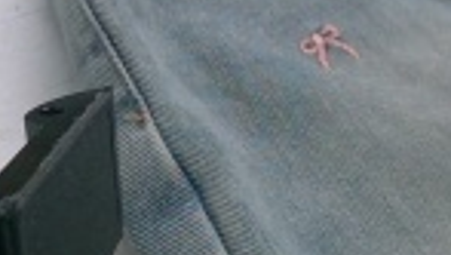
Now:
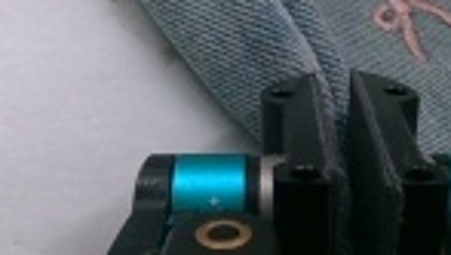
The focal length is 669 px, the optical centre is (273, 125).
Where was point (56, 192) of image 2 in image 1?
out of view
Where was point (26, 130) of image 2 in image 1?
out of view
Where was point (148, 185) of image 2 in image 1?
on the gripper
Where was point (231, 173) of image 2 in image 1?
out of view
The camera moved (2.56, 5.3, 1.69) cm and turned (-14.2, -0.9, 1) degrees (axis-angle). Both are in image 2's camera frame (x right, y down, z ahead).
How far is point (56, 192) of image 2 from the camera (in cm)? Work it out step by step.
Same point in image 1: out of view, so can't triangulate
Estimated depth: about 11.1 cm
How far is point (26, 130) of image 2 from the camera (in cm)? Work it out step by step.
Same point in image 1: out of view, so can't triangulate
Estimated depth: about 11.5 cm
